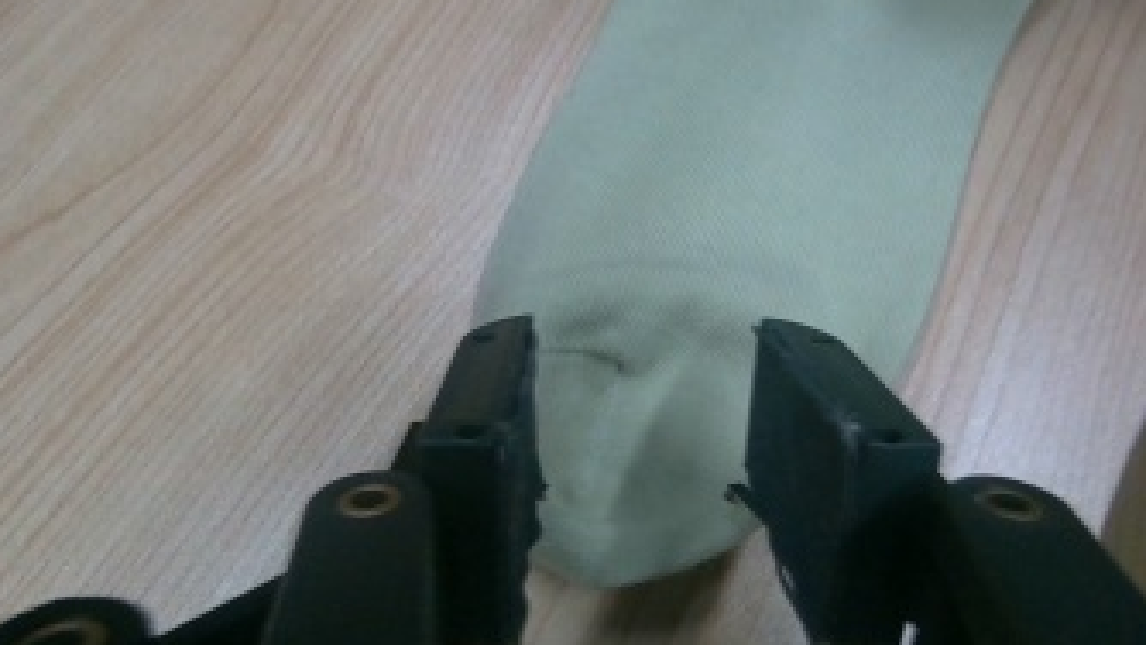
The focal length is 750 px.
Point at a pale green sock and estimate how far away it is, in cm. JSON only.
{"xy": [739, 193], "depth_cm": 13.6}
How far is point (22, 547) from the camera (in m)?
0.12
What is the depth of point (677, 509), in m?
0.10
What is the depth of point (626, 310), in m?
0.11
